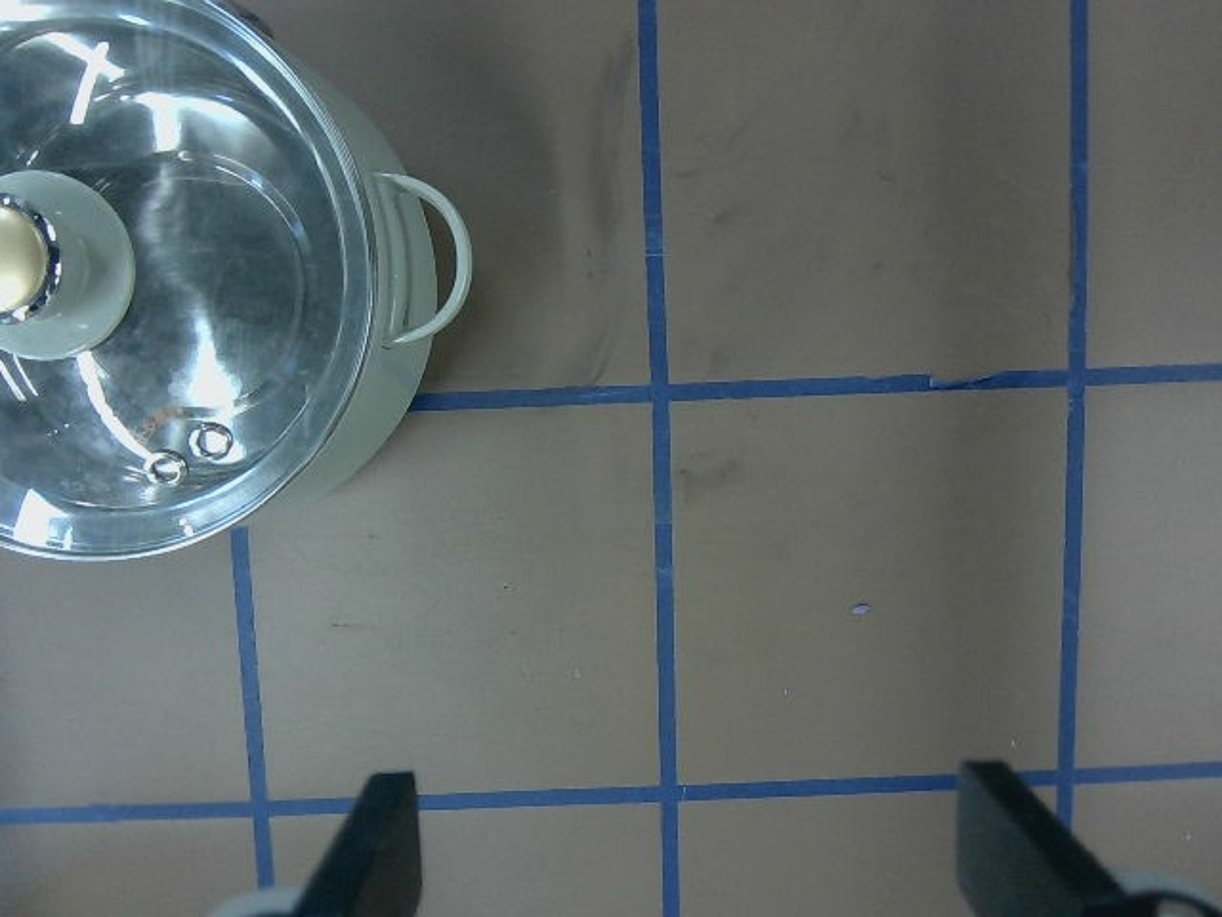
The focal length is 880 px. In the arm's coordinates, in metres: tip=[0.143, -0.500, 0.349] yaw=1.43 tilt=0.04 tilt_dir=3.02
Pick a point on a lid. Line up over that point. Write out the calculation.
Lid: pixel (188, 243)
Going straight down, the gripper lands at: (639, 524)
Offset right in the picture ≈ -0.201 m
Offset up in the picture ≈ 0.143 m
Picture right, in the arm's axes = (cos(yaw), sin(yaw)) = (cos(1.43), sin(1.43)) = (0.140, 0.990)
Picture up, in the arm's axes = (-sin(yaw), cos(yaw)) = (-0.990, 0.140)
Move = offset right * picture right + offset up * picture up = -0.201 * (0.140, 0.990) + 0.143 * (-0.990, 0.140) = (-0.170, -0.179) m
Goal = tip + move = (0.143, -0.500) + (-0.170, -0.179) = (-0.027, -0.679) m
Distance to move = sqrt((-0.170)^2 + (-0.179)^2) = 0.247 m
Lined up before the move (within 0.02 m)? 0.247 >= 0.02, so no
